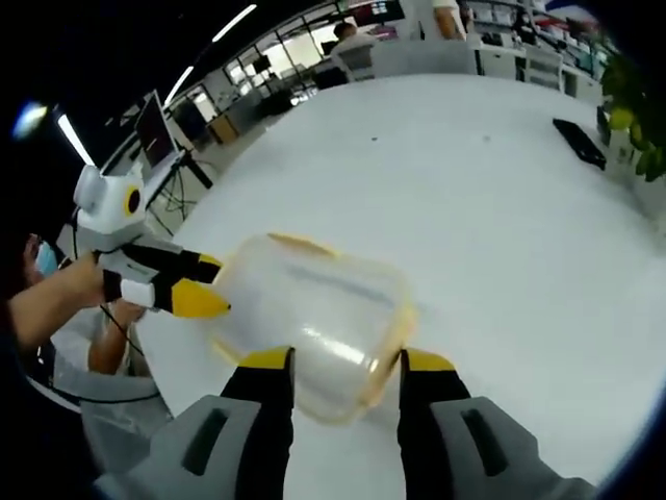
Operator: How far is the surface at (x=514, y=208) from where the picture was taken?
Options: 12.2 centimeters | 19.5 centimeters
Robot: 19.5 centimeters
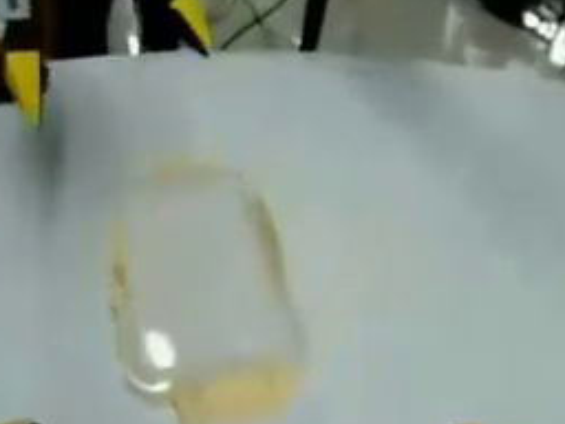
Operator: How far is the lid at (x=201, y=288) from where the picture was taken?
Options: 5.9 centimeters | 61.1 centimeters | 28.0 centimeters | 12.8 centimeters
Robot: 28.0 centimeters
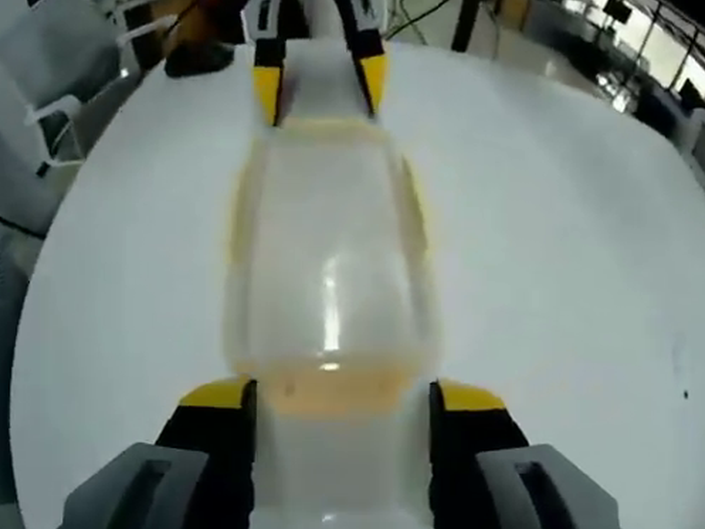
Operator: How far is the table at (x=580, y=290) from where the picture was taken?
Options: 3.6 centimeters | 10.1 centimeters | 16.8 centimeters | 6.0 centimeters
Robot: 16.8 centimeters
